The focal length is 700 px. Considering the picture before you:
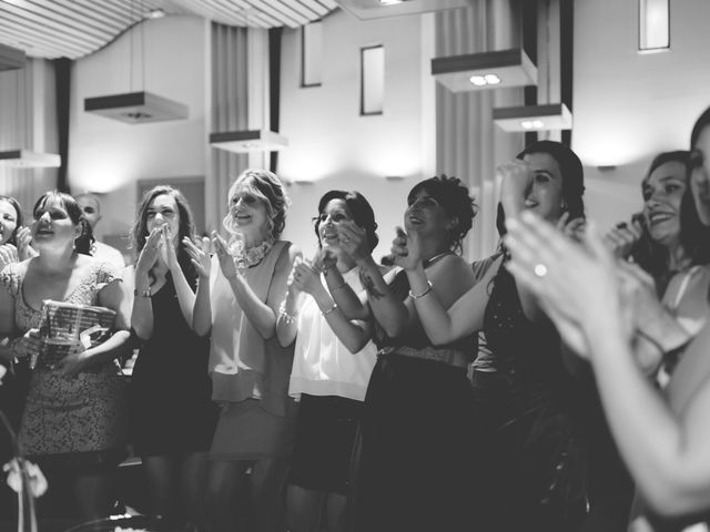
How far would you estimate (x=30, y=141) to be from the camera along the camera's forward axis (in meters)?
9.70

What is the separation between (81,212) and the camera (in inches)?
111

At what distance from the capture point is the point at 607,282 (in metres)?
0.79

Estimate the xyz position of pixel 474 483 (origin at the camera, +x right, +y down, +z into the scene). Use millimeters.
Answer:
(345, 631, 2033)

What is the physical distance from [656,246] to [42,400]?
2.16 metres

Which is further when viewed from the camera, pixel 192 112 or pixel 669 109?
pixel 192 112

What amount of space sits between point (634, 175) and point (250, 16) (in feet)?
15.0

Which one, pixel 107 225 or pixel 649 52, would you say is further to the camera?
pixel 107 225

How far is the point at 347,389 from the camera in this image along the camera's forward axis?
2457 mm

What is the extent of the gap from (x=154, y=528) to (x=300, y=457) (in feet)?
2.99

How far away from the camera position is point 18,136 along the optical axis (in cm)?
977

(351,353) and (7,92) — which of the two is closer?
(351,353)

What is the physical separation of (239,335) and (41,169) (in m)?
8.38

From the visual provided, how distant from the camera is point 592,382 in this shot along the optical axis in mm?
1648

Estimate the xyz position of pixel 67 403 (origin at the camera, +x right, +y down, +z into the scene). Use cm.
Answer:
(-106, 51, 259)

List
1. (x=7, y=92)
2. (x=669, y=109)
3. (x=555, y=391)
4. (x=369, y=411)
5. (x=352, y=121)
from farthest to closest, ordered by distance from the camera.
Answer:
1. (x=7, y=92)
2. (x=352, y=121)
3. (x=669, y=109)
4. (x=369, y=411)
5. (x=555, y=391)

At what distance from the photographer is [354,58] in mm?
8328

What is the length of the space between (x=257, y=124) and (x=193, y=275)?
20.0 feet

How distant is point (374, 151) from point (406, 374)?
6.23m

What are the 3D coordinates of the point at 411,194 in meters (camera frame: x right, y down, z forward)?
(0.20, -0.26, 2.51)

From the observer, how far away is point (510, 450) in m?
1.81

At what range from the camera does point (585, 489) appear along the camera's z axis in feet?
5.31

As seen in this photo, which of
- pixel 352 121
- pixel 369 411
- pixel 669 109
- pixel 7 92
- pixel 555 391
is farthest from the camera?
pixel 7 92
